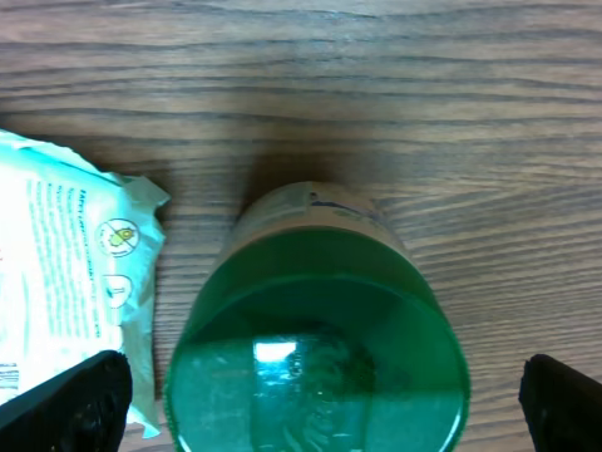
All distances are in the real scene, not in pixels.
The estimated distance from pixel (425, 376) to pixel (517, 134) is 11.1 centimeters.
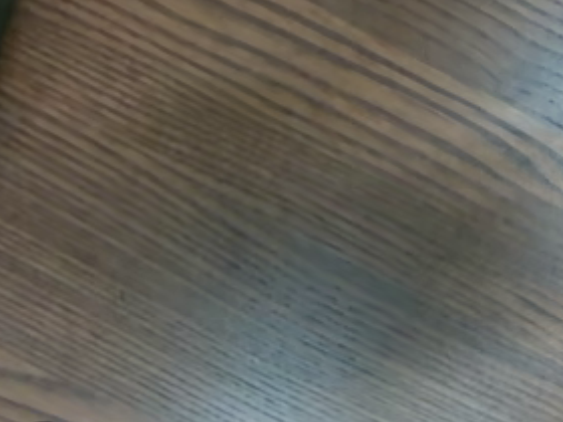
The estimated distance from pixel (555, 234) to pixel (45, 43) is 17.5 centimeters.
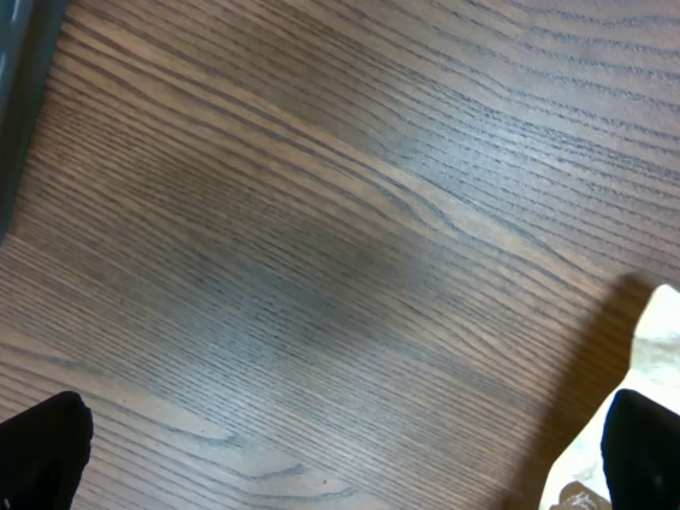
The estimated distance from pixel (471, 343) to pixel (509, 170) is 8.5 centimeters.
